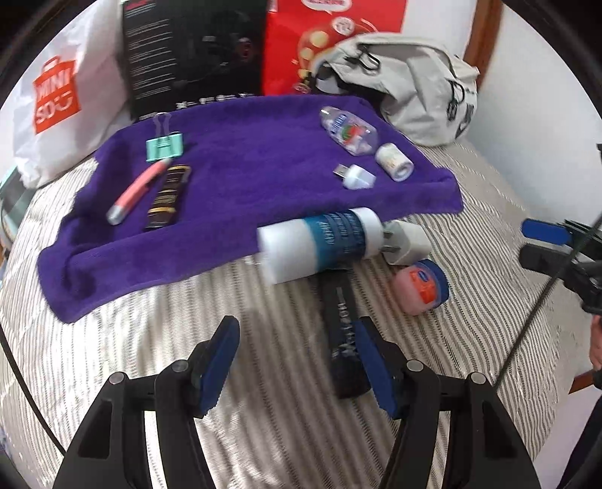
[INFO] Euclidean the USB plug at column 355, row 176–the white charger at column 408, row 242: 75 mm
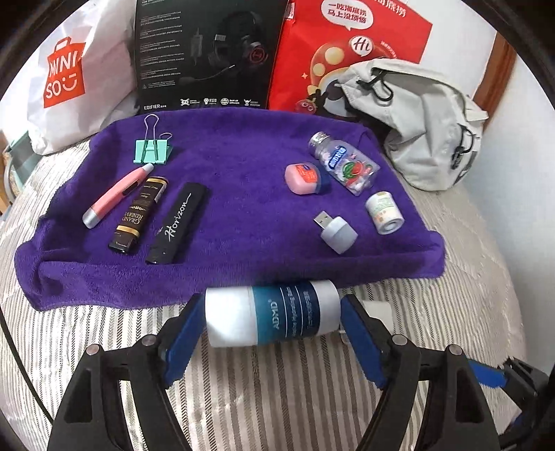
[INFO] Euclidean the pink pen at column 116, row 193–the mint binder clip at column 152, row 150: 62 mm
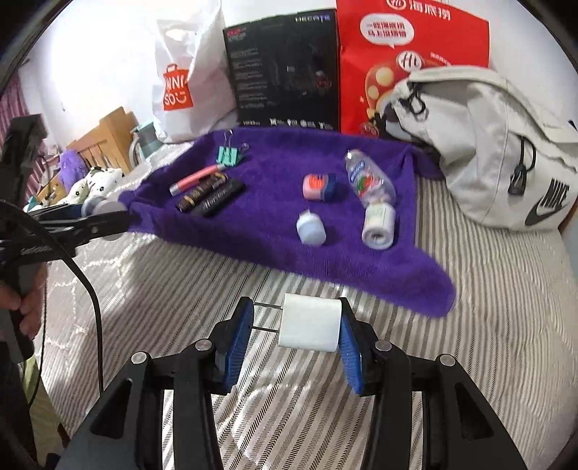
[INFO] Euclidean the white plug at column 310, row 321–the surface at column 158, row 235: 230 mm
